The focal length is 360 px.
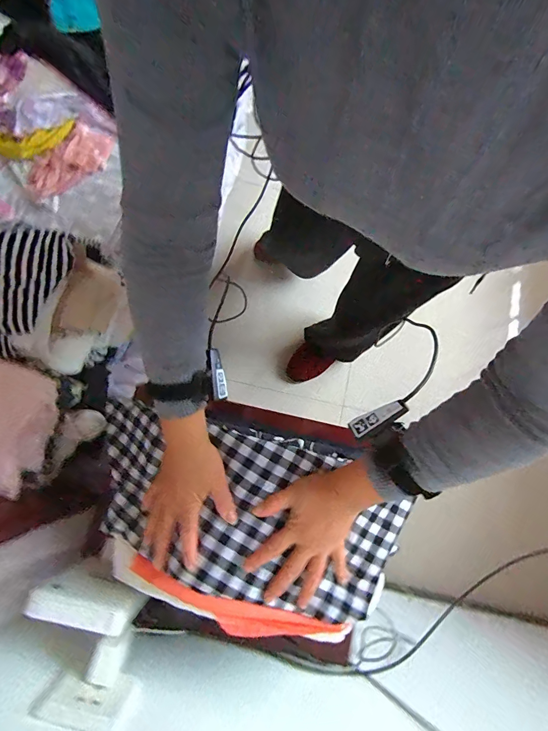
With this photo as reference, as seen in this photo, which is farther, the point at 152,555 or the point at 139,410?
the point at 139,410

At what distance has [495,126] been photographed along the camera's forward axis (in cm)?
17.8

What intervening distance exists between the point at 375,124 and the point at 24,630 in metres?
0.670

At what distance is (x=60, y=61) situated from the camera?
3.134 ft

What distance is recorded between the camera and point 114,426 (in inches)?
20.98

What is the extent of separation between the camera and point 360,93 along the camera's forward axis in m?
0.202

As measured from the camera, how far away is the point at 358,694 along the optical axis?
0.577 metres

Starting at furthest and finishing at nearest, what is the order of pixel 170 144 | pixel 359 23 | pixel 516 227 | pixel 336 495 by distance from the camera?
1. pixel 336 495
2. pixel 170 144
3. pixel 516 227
4. pixel 359 23

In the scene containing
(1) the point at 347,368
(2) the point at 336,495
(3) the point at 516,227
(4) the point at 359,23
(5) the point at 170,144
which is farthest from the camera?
(1) the point at 347,368

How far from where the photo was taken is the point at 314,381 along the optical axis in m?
1.280

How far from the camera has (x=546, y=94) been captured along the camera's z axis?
0.523ft

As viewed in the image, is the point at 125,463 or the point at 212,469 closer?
the point at 212,469

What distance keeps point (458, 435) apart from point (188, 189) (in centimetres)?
32.6

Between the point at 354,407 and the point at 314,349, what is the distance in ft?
0.807

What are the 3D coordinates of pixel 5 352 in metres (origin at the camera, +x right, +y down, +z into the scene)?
(-0.437, -0.021, 0.583)

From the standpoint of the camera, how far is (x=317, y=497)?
0.429 m

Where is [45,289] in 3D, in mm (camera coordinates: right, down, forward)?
(-353, -117, 553)

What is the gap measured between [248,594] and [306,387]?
2.973 feet

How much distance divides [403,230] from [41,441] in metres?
0.611

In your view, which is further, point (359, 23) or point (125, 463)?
point (125, 463)

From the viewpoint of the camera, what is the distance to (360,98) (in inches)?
8.03

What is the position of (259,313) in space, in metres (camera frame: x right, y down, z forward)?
(-0.051, -0.190, 1.297)

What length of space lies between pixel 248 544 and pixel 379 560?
17.2 centimetres
